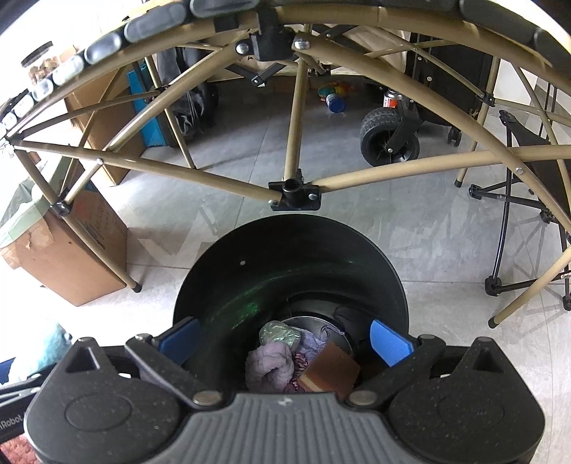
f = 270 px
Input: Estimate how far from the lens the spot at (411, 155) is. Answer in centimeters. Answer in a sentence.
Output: The spot at (411, 155) has a depth from the camera of 62.8 centimeters.
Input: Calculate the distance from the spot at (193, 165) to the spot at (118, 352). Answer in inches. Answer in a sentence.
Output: The Euclidean distance from the spot at (193, 165) to the spot at (118, 352) measures 31.7 inches.
